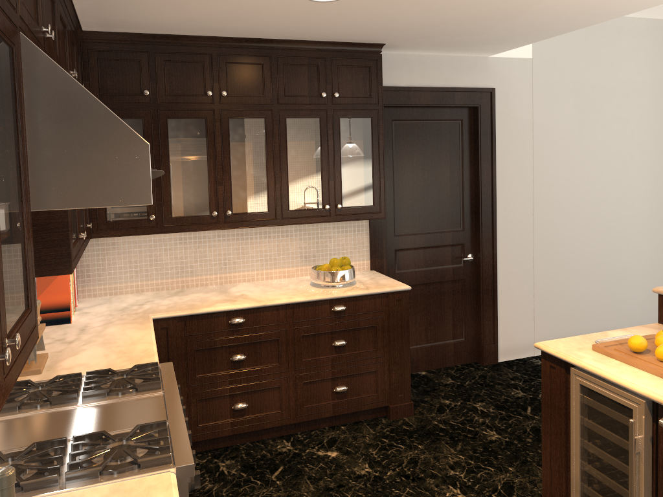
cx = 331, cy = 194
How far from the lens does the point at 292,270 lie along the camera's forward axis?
425 centimetres

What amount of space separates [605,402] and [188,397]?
2.31 m

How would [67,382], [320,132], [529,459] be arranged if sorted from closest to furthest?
[67,382]
[529,459]
[320,132]

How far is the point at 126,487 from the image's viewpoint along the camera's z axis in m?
1.55

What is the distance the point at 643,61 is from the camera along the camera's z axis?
5.28 meters

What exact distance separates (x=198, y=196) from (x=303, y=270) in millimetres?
1035

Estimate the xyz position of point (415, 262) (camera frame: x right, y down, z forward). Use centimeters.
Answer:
(69, 56, 470)

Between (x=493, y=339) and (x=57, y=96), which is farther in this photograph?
(x=493, y=339)

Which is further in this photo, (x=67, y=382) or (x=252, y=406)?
(x=252, y=406)

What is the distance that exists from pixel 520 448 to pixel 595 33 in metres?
3.58

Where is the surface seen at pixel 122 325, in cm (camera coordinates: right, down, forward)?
(-115, 72, 313)

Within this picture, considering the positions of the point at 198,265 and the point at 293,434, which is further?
the point at 198,265

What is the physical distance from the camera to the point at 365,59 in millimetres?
4041

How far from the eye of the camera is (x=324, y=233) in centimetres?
432

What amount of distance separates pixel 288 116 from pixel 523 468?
2.58m

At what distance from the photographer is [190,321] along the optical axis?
3421 millimetres

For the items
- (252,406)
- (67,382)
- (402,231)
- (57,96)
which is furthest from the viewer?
(402,231)

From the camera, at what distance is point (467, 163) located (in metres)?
4.80

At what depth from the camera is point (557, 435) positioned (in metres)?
2.57

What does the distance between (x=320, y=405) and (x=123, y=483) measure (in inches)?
90.1

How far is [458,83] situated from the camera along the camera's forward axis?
4643 millimetres

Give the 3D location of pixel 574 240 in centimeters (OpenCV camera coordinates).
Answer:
(218, 41, 512)

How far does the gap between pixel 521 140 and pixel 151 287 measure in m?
3.20
